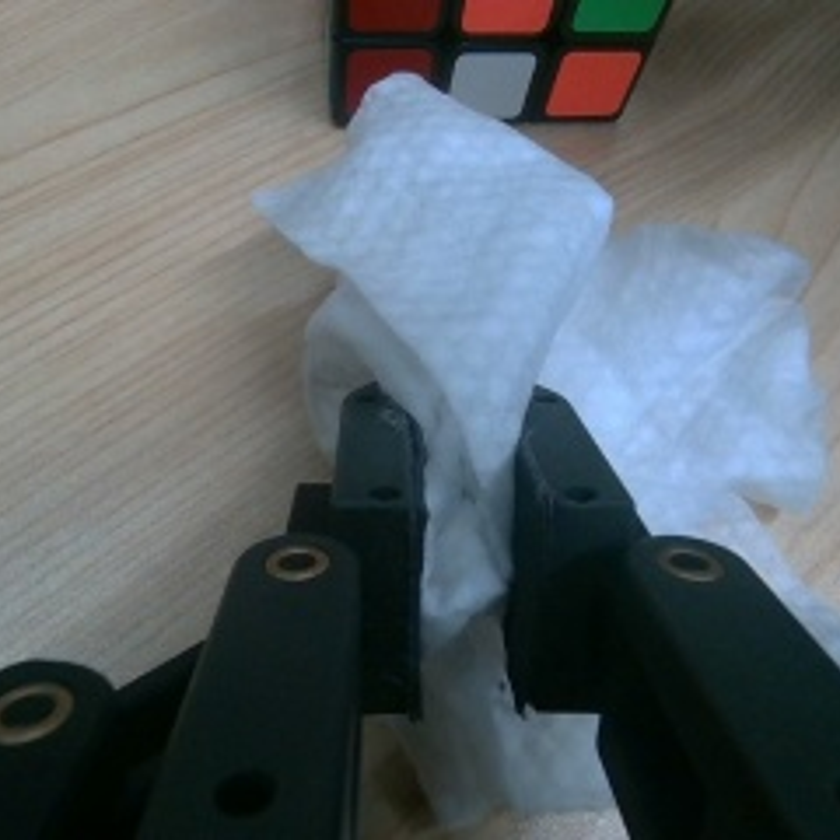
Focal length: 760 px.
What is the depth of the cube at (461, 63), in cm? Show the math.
Physical size ~ 5.5 cm
Edges: (330, 63), (642, 63)
Size in the image = 642 - 330 = 312 px
Depth = focal length * physical size / size in the image = 760 * 5.5 / 312 = 13.4 cm
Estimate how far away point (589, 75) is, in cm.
13.4
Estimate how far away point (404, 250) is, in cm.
8.4
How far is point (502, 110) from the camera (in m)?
0.140
